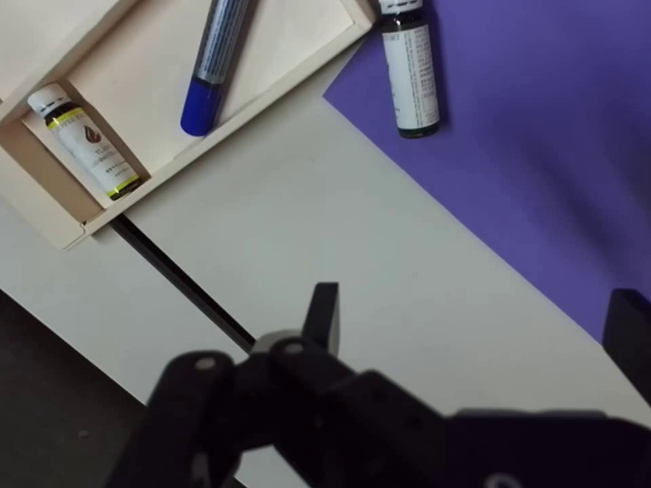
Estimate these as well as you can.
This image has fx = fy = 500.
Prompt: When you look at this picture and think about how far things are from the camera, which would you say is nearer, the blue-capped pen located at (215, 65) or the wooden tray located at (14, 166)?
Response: blue-capped pen

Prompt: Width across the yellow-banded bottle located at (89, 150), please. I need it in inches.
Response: 1.0

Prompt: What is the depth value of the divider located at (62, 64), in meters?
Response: 0.310

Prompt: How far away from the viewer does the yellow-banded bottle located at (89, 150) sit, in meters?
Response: 0.329

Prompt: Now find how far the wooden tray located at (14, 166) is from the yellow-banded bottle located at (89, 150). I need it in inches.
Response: 2.3

